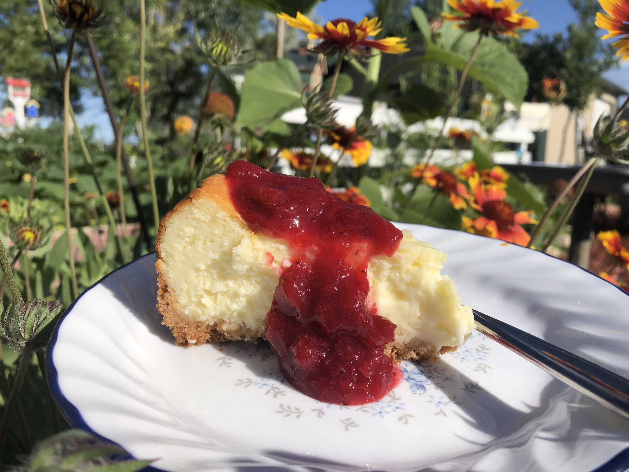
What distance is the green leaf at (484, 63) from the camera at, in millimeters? 295
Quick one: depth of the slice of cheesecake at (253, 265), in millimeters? 176
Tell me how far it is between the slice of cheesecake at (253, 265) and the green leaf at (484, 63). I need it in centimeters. 20.5
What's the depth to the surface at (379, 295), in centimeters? 17.9
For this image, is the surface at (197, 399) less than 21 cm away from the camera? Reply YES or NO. YES
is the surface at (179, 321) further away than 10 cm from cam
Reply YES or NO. YES
